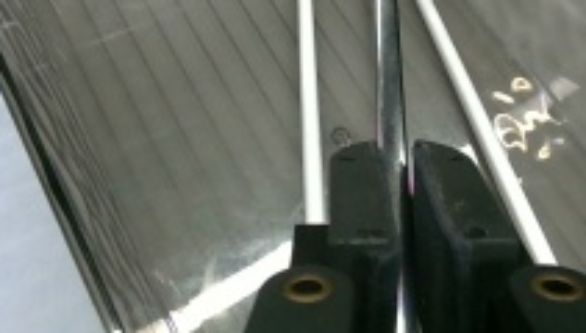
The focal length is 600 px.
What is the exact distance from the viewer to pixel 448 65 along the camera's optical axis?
210 mm

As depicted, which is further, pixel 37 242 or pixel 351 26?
pixel 351 26

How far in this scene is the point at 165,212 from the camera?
19.8cm

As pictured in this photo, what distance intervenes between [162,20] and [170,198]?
6.9 cm

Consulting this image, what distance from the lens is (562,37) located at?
0.617ft

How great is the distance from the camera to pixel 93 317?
0.188 m

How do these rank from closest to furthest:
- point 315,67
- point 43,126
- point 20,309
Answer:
1. point 43,126
2. point 20,309
3. point 315,67

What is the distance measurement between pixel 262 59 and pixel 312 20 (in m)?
0.024

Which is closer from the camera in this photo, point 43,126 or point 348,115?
point 43,126

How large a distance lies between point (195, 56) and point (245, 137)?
37mm

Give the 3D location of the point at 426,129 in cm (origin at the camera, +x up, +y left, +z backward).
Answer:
(1.3, -4.7, -20.7)

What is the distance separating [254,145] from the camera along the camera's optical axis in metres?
0.206

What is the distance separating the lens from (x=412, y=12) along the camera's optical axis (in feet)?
0.737

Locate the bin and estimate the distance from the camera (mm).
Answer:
(9, 54), 141 mm

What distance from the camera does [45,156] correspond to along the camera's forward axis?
4.94 inches

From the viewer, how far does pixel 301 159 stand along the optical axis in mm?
203

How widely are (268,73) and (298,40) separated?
1.8cm

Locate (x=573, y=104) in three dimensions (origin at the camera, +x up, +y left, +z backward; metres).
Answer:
(0.021, -0.096, -0.198)
